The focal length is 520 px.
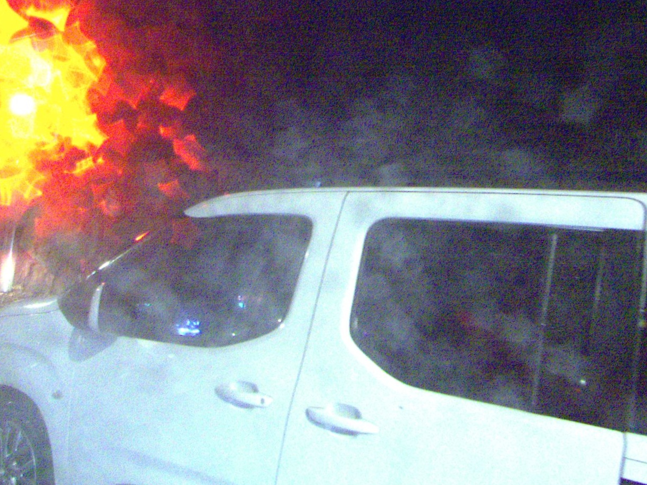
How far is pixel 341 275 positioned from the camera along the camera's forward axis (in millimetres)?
1783

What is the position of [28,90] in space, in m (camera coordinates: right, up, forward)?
(-4.78, 2.37, 8.50)

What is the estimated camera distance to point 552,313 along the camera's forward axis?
1443 mm

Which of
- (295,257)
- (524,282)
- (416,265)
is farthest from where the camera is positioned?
(295,257)

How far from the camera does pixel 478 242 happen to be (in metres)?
1.61

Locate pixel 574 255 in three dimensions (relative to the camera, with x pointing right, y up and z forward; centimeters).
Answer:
(69, -4, 145)

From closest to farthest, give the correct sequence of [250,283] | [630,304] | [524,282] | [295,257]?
[630,304]
[524,282]
[295,257]
[250,283]

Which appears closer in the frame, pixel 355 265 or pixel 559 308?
pixel 559 308

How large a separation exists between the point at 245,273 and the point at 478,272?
2.80ft

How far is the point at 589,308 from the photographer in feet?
4.58

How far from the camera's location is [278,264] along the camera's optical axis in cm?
203

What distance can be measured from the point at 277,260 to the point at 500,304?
2.83 feet

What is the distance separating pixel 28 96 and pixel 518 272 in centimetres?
914

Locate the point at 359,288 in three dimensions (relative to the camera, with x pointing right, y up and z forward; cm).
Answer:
(12, -15, 173)

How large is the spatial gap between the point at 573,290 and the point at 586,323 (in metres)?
0.09

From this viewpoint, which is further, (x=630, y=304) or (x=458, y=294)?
(x=458, y=294)

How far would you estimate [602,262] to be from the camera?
1.41 m

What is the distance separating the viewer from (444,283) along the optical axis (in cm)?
160

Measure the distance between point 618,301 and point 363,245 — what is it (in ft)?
2.41

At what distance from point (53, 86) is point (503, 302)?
8.88m

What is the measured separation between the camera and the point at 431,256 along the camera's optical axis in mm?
1651

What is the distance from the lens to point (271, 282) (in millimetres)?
2087

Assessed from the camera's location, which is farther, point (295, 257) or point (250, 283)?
point (250, 283)
